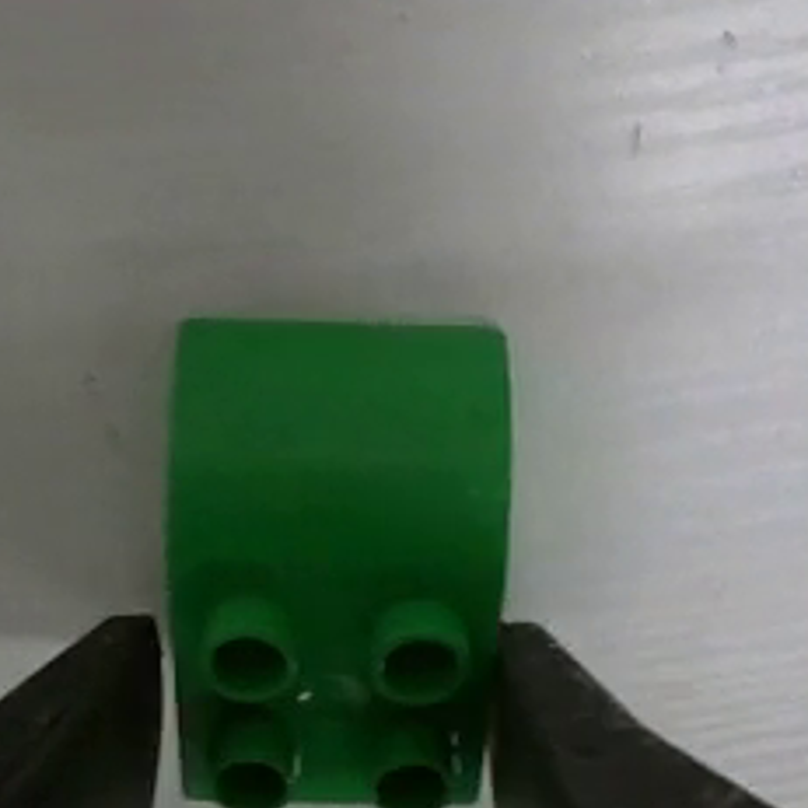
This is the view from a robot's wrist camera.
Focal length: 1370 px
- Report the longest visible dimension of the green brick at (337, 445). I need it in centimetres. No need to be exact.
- It's 5 centimeters long.
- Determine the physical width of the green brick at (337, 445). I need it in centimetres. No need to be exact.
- About 3 centimeters across.
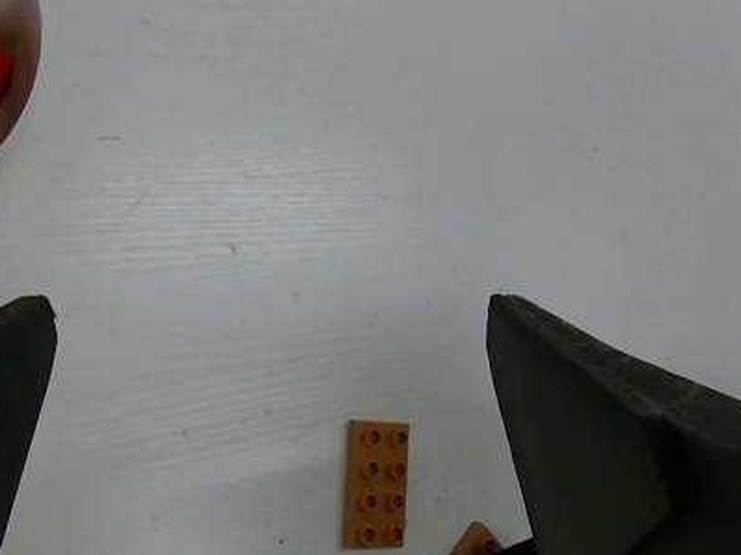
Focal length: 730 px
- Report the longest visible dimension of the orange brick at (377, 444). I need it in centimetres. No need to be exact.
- It's 6 centimeters long.
